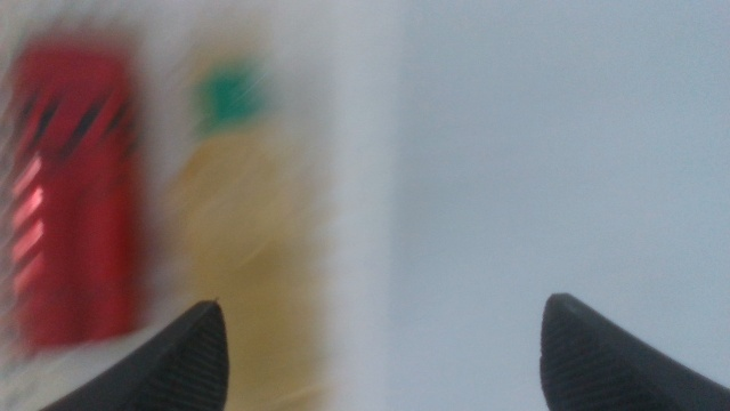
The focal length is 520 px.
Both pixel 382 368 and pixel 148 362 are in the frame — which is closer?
pixel 148 362

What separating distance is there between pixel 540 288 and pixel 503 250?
0.113 ft

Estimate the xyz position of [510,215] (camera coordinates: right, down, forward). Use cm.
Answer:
(9.5, 0.6, 34.1)

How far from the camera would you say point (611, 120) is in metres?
0.35

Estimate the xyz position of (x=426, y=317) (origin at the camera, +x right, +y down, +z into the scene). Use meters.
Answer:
(0.039, 0.072, 0.330)

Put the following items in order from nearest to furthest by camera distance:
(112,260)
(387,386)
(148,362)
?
1. (148,362)
2. (112,260)
3. (387,386)

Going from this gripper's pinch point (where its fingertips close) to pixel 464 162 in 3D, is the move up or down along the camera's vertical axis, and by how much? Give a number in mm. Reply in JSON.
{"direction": "up", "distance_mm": 60}

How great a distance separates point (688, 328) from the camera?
34.6cm

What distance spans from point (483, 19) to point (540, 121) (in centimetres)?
7.8

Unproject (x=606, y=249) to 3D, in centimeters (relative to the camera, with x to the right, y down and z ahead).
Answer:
(16.0, 2.9, 34.6)

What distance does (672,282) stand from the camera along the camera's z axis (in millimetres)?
347

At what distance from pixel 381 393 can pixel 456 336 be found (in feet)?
0.20

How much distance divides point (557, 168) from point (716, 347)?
0.529ft

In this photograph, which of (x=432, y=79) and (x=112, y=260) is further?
(x=432, y=79)

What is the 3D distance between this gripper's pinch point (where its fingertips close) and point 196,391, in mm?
41

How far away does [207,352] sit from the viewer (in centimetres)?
10.7

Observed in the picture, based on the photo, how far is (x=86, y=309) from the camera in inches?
10.34

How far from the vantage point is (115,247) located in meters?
0.27

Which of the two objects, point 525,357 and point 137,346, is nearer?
point 137,346

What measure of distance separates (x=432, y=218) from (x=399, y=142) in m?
0.05

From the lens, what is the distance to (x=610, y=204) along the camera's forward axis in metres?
0.35

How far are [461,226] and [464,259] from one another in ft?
0.07

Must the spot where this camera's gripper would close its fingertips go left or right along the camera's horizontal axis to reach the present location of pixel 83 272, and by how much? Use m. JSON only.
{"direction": "left", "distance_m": 0.146}

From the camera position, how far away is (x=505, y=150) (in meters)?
0.34

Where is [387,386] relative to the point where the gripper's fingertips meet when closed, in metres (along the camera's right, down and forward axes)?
(0.010, 0.082, 0.205)

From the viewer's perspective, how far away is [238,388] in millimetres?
306

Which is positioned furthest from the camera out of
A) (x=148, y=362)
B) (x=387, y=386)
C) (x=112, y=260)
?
(x=387, y=386)
